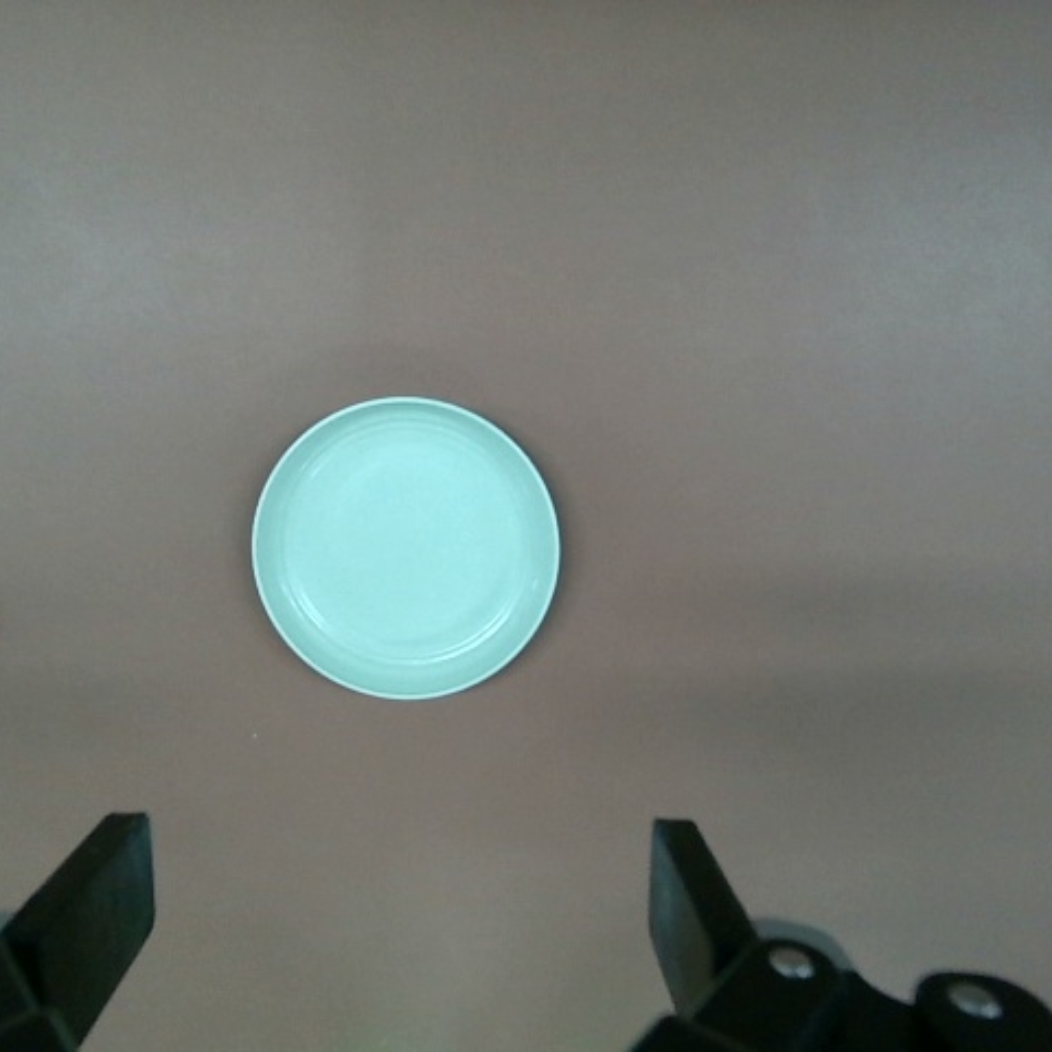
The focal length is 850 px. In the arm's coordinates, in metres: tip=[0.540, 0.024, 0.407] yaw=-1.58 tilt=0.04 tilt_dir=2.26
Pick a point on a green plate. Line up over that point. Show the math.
Green plate: pixel (404, 538)
Spot straight below the gripper: (463, 532)
Offset right in the picture ≈ -0.040 m
Offset up in the picture ≈ -0.004 m
Picture right, in the arm's axes = (cos(yaw), sin(yaw)) = (cos(-1.58), sin(-1.58)) = (-0.009, -1.000)
Picture up, in the arm's axes = (-sin(yaw), cos(yaw)) = (1.000, -0.009)
Move = offset right * picture right + offset up * picture up = -0.040 * (-0.009, -1.000) + (-0.004) * (1.000, -0.009) = (-0.004, 0.040) m
Target = tip + move = (0.540, 0.024) + (-0.004, 0.040) = (0.536, 0.064) m
Length of the move = sqrt((-0.004)^2 + 0.040^2) = 0.040 m
Lined up already (within 0.02 m)? 0.040 >= 0.02, so no
